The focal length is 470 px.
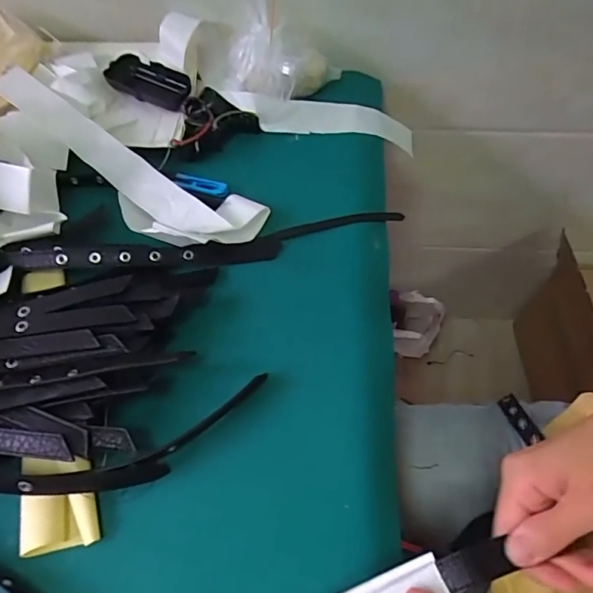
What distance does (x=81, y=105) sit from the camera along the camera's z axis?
1.908 ft

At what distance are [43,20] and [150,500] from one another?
1.980 feet

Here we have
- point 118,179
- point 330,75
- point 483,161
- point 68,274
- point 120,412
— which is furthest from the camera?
point 483,161

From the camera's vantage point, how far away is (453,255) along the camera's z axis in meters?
1.050

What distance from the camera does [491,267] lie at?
3.534 ft

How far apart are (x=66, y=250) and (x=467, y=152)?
0.657m

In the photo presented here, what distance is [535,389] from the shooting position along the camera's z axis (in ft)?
3.910

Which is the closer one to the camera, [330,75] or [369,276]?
[369,276]

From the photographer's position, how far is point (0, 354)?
40.0 cm

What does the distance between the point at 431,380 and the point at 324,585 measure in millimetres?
950

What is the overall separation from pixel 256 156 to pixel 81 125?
0.682ft

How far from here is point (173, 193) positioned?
1.696ft

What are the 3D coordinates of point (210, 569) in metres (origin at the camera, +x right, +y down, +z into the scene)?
(-0.065, 0.206, 0.354)

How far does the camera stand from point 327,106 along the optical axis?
0.609 meters

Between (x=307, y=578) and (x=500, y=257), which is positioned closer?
(x=307, y=578)

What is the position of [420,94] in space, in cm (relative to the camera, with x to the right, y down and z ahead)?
(18.7, -30.4, 70.9)

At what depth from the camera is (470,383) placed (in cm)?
124.2

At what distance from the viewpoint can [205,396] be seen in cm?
41.9

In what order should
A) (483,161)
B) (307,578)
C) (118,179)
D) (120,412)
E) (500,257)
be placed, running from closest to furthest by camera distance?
1. (307,578)
2. (120,412)
3. (118,179)
4. (483,161)
5. (500,257)

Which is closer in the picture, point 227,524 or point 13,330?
point 227,524

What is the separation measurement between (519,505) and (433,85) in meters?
0.598

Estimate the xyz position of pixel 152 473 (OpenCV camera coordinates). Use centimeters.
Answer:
(-11.4, 14.0, 37.1)

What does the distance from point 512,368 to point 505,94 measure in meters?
0.783
